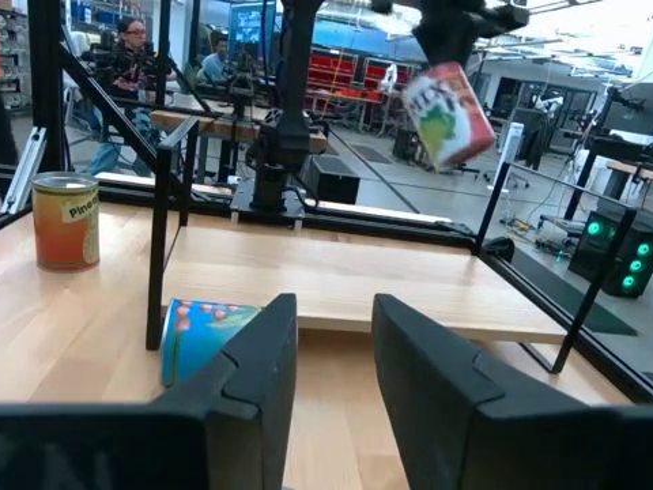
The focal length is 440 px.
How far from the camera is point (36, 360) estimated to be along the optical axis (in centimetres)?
34.1

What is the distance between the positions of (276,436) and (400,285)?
1.442 ft

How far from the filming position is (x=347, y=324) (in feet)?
1.334

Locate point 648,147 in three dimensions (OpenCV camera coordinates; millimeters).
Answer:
(2144, -649, 3075)

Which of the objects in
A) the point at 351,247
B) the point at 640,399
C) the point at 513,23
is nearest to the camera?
the point at 640,399

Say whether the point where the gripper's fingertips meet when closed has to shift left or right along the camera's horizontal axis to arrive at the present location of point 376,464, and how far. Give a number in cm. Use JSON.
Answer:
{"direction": "right", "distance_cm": 3.0}

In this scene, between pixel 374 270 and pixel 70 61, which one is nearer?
pixel 374 270

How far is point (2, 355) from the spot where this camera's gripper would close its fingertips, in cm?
35.5

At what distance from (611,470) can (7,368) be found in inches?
15.82

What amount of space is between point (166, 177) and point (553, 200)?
4.247 meters

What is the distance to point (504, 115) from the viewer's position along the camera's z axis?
154.83 inches

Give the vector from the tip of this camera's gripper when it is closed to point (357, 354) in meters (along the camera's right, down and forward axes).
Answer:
(0.025, 0.088, 0.326)

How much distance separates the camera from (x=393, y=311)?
0.310 feet

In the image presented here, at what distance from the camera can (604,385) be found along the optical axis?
46.1 cm

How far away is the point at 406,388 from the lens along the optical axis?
83 millimetres

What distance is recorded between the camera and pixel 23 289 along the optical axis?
43.1cm

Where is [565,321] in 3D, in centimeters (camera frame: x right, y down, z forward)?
(28.4, 9.2, 54.4)

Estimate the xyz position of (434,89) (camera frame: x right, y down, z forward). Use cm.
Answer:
(10.3, -15.0, 43.4)

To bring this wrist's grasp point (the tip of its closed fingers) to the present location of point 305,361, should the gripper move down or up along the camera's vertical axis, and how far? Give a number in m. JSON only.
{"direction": "down", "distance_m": 0.088}

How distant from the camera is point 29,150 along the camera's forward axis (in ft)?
2.085

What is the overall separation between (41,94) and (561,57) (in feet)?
13.542

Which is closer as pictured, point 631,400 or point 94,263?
point 631,400

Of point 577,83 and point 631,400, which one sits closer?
point 631,400

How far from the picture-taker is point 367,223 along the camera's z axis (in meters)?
0.794

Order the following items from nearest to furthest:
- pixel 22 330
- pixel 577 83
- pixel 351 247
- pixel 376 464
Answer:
pixel 376 464, pixel 22 330, pixel 351 247, pixel 577 83

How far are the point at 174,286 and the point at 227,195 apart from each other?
423mm

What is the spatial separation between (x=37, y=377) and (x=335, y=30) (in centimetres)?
377.1
